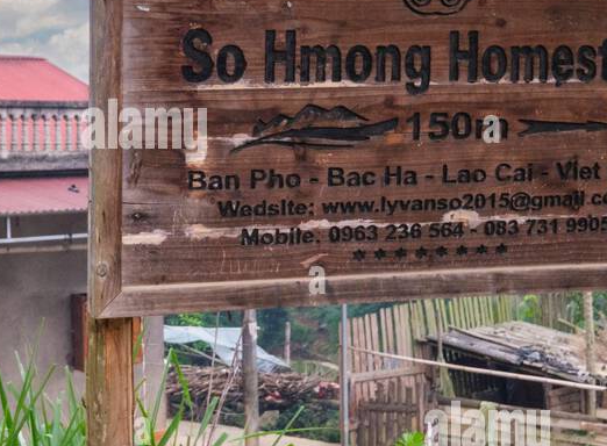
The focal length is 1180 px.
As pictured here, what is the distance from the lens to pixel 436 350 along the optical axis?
507 inches

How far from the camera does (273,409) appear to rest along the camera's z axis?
15.4 m

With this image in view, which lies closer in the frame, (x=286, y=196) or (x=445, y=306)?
(x=286, y=196)

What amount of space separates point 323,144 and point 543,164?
0.58 meters

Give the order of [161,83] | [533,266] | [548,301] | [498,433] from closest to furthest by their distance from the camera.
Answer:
[161,83] → [533,266] → [498,433] → [548,301]

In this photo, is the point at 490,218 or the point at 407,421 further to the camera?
the point at 407,421

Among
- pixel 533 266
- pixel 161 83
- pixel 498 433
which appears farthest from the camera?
pixel 498 433

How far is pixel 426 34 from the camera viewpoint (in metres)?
2.71

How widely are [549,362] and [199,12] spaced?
1067cm

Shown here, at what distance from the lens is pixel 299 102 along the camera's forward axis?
259cm

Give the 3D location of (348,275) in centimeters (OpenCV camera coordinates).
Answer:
(10, 12, 265)

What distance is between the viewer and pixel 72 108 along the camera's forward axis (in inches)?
420

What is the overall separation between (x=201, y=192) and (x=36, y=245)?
7082 millimetres

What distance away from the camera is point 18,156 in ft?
33.1

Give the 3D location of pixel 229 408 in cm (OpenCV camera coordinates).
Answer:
(-97, 242, 1543)

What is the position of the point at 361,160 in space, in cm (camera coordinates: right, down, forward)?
(13, -14, 267)

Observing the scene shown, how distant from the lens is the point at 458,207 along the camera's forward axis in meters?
2.79

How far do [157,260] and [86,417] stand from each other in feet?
1.19

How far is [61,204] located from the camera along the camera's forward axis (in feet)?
28.5

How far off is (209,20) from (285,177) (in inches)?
15.0

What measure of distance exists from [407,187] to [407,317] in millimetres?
10490

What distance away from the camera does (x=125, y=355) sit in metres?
2.47

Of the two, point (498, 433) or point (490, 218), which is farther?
point (498, 433)
